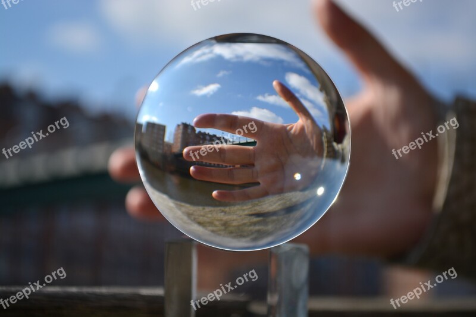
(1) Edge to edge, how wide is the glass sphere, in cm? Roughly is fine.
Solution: 8 centimeters
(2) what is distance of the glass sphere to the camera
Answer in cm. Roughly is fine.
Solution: 27 centimeters
